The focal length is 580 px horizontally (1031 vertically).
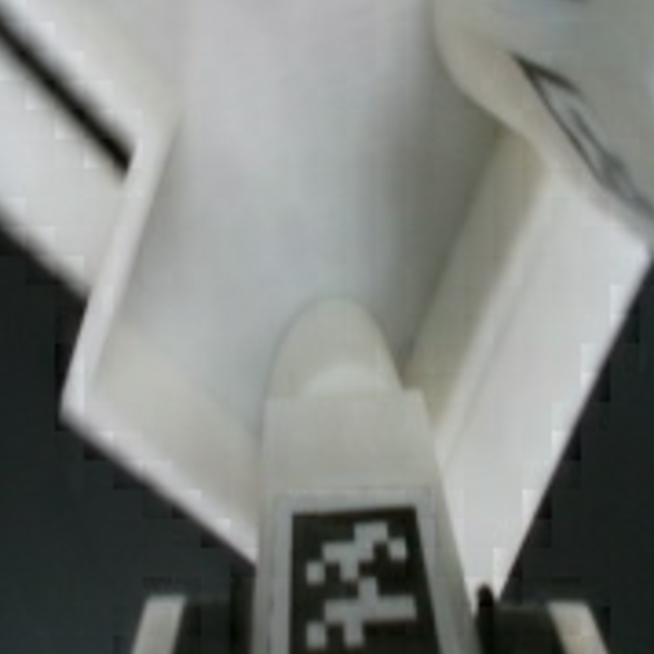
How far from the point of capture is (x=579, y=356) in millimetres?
118

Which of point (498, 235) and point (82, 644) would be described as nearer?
point (498, 235)

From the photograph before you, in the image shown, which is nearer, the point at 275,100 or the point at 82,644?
the point at 275,100

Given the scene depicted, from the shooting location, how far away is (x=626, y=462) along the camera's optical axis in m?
0.16

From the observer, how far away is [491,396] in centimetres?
11.8

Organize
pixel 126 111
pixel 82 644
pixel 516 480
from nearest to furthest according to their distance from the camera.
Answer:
pixel 126 111
pixel 516 480
pixel 82 644

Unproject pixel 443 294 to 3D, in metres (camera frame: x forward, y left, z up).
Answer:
(0.136, -0.028, 0.004)

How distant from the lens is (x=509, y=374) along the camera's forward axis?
118 millimetres

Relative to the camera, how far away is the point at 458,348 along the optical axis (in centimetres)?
12.2

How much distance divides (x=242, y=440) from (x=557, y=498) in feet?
0.28

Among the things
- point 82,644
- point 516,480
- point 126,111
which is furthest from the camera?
point 82,644

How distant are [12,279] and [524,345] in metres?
0.11

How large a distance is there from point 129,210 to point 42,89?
0.03 m

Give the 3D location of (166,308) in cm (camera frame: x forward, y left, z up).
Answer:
(13.4, 3.8, 0.2)

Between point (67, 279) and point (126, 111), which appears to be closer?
point (126, 111)

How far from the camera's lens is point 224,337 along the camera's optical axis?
0.451 feet

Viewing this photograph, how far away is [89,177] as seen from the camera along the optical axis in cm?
11.4

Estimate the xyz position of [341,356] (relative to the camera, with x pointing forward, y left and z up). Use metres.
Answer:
(0.120, -0.003, -0.003)

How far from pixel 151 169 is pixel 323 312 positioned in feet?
0.15

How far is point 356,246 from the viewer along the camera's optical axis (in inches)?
5.39

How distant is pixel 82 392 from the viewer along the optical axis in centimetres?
10.9

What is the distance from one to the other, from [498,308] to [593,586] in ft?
0.25

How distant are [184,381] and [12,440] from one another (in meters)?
0.04
